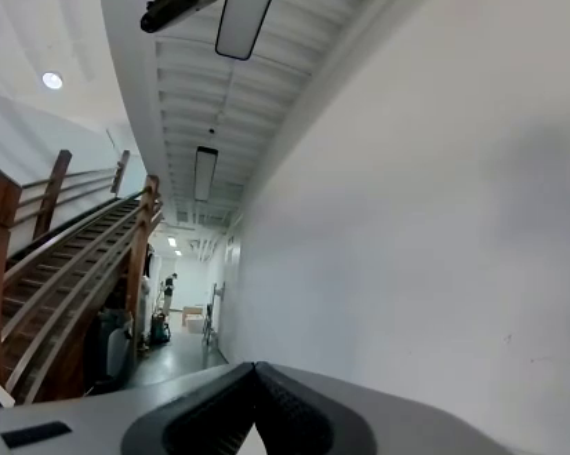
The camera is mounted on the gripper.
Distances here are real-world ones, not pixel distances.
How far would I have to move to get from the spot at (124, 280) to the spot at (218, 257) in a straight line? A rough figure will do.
roughly 6 ft

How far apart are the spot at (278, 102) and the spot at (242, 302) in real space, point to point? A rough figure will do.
About 6 ft.

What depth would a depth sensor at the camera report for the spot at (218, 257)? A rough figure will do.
Looks like 13 ft.

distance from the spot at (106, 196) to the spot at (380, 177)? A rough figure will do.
~16 ft

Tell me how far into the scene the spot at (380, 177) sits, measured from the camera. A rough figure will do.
It's 2 ft away.

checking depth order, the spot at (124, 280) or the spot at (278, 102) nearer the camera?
The spot at (278, 102), by the look of it.

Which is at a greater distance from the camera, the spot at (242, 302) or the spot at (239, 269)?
The spot at (239, 269), I'd say.

